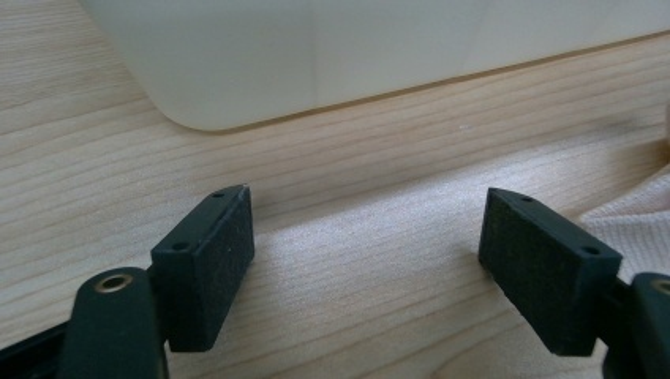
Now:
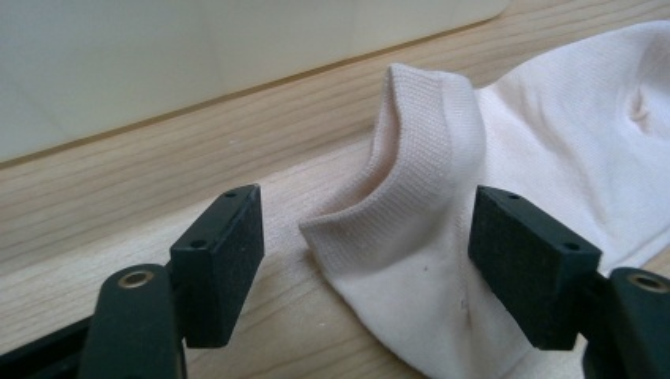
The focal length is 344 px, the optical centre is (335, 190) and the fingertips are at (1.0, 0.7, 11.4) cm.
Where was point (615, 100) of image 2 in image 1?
out of view
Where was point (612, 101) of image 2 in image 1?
out of view
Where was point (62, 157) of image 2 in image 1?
[298, 124]
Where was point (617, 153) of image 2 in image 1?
out of view
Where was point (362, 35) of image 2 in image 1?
[608, 26]
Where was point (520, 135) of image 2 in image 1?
out of view
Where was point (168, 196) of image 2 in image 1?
[407, 175]
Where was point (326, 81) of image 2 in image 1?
[549, 73]
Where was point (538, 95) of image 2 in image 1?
out of view
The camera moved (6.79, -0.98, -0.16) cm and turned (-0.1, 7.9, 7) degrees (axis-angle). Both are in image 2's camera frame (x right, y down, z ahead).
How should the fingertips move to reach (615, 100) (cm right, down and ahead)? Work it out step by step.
In image 1: out of view, so can't triangulate
Depth by eye ≈ 13.6 cm
Right of the camera = (x - centre x) × depth / focal length = (615 - 335) × 13.6 / 344 = 11.1 cm
Down from the camera = (y - centre y) × depth / focal length = (100 - 190) × 13.6 / 344 = -3.6 cm
From the fingertips = (right, down, depth) - fingertips = (11.1, -3.6, 13.6) - (1.0, 0.7, 11.4) = (10.1, -4.3, 2.2) cm
Between the fingers? no
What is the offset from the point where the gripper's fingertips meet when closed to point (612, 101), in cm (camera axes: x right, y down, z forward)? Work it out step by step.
In image 1: out of view, so can't triangulate
Depth by eye ≈ 13.5 cm
Right of the camera = (x - centre x) × depth / focal length = (612 - 335) × 13.5 / 344 = 10.9 cm
Down from the camera = (y - centre y) × depth / focal length = (101 - 190) × 13.5 / 344 = -3.5 cm
From the fingertips = (right, down, depth) - fingertips = (10.9, -3.5, 13.5) - (1.0, 0.7, 11.4) = (9.9, -4.2, 2.1) cm
Between the fingers? no
